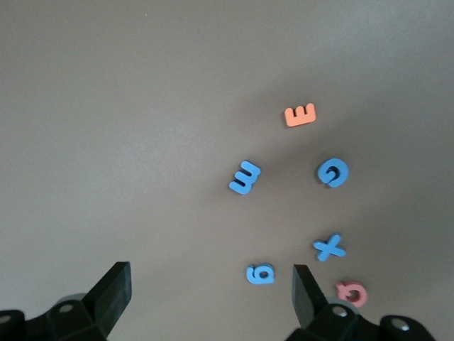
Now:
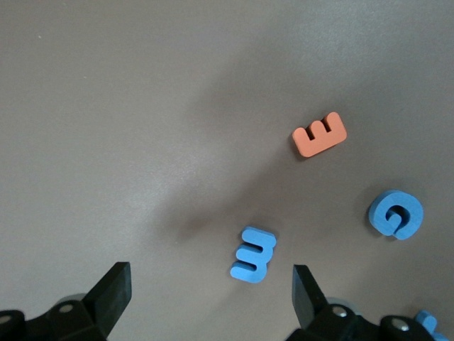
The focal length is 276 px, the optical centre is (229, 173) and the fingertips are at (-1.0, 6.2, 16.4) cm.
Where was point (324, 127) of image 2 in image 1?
[303, 111]
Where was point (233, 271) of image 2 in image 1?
[231, 184]
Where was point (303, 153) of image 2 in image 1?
[288, 123]
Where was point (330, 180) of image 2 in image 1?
[300, 144]
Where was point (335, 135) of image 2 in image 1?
[308, 117]
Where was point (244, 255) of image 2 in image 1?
[239, 176]
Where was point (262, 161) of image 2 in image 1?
[263, 123]
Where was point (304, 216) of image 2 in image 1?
[280, 162]
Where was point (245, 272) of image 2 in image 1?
[237, 186]
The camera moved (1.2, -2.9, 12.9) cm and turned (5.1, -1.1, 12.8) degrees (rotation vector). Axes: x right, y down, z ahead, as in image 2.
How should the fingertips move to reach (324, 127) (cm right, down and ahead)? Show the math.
Same point in image 1: (303, 111)
Lens distortion: small
Corrected for the turn = (303, 111) rotated by (-5.1, 1.1, -12.8) degrees = (295, 121)
Disparity in x = 295 - 324 = -29 px
Pixels from centre = 295 - 229 = 66 px
Depth = (focal length * move right - pixels from centre * move ahead) / disparity = (276 * 1.2 - 66 * 12.9) / (-29) = (331.2 - 851.4) / (-29) = -520.2 / (-29) = 17.9 cm
Right of the camera = (x - centre x) * depth / focal length = (324 - 229) * 17.9 / 276 = 6.2 cm
Down from the camera = (y - centre y) * depth / focal length = (127 - 173) * 17.9 / 276 = -3.0 cm
Offset = (right, down, depth) - fingertips = (6.2, -3.0, 17.9) - (-1.0, 6.2, 16.4) = (7.2, -9.2, 1.5) cm
Between the fingers? no
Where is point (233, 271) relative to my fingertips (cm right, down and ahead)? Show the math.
Same point in image 1: (231, 184)
Lens distortion: small
Corrected for the turn = (231, 184) rotated by (-5.1, 1.1, -12.8) degrees = (241, 207)
Disparity in y = 207 - 271 = -64 px
Pixels from centre = 207 - 173 = 34 px
Depth = (focal length * move down - pixels from centre * move ahead) / disparity = (276 * (-2.9) - 34 * 12.9) / (-64) = (-800.4 - 438.6) / (-64) = -1239 / (-64) = 19.4 cm
Right of the camera = (x - centre x) * depth / focal length = (233 - 229) * 19.4 / 276 = 0.3 cm
Down from the camera = (y - centre y) * depth / focal length = (271 - 173) * 19.4 / 276 = 6.9 cm
Offset = (right, down, depth) - fingertips = (0.3, 6.9, 19.4) - (-1.0, 6.2, 16.4) = (1.3, 0.7, 3.0) cm
Between the fingers? no
